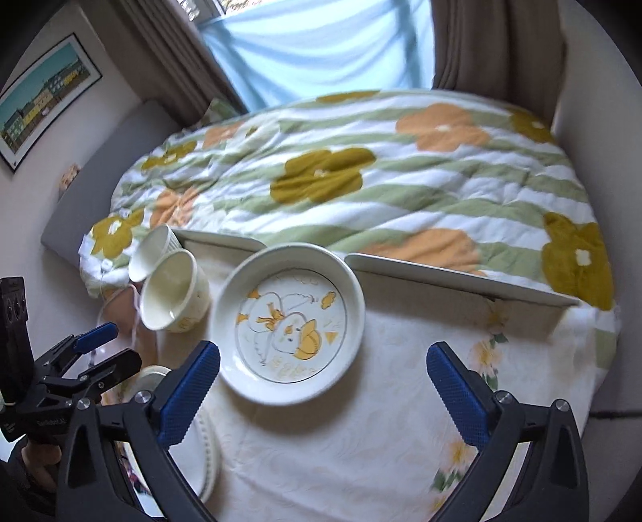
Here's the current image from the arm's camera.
Find the cloth-covered table. Give the pixel, then the depth in cm.
=> column 401, row 401, 18.4 centimetres
Which has the larger depth value, the surface at column 205, row 87 or the surface at column 232, row 366?
=> The surface at column 205, row 87
What is the depth value of the round cream duck-printed ceramic plate?
=> 24.8 centimetres
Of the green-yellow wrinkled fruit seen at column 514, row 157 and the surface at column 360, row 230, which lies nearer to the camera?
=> I can't answer that: there isn't a green-yellow wrinkled fruit in the photo.
Range to the surface at column 298, row 150?
=> 68.6 centimetres
